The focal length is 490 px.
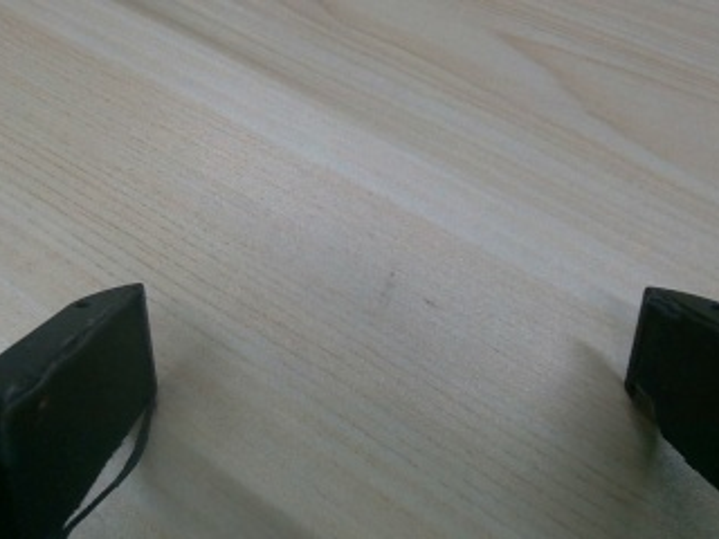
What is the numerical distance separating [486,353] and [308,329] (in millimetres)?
38

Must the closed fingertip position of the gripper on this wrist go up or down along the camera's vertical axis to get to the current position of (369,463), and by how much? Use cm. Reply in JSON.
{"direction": "down", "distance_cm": 3.1}

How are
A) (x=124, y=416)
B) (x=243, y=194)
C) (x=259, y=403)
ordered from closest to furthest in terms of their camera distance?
1. (x=124, y=416)
2. (x=259, y=403)
3. (x=243, y=194)

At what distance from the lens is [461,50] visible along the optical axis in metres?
0.14

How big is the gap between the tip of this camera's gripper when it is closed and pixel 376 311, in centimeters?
0.7

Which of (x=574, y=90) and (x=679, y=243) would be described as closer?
(x=679, y=243)

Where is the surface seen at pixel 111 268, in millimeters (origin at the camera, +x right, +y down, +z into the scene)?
(-57, 0, 109)

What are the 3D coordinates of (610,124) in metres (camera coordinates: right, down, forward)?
(0.067, -0.039, 0.132)

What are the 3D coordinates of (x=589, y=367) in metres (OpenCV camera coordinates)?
(0.048, 0.020, 0.103)

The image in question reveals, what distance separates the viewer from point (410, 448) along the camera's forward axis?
95mm

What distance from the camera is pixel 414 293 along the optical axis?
4.29 inches

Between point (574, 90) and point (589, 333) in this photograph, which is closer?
point (589, 333)

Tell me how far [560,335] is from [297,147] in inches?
3.05

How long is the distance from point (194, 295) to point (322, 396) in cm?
3.6

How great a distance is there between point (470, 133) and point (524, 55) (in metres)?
0.04

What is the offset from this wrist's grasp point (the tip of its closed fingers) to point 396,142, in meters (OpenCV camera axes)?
(0.004, -0.039, 0.015)

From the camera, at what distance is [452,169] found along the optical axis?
124 mm

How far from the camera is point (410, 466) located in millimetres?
93

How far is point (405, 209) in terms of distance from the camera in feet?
0.39

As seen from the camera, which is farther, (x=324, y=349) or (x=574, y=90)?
(x=574, y=90)

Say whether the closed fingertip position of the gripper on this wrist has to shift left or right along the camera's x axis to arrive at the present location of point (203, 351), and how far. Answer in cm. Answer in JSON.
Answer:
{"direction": "left", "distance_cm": 3.8}

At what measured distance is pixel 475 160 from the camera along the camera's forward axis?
125mm

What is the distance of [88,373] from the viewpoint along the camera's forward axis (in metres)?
0.06

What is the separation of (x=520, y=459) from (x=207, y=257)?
78 mm

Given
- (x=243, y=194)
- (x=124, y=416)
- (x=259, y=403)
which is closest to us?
(x=124, y=416)

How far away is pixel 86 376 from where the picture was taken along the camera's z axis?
6.2cm
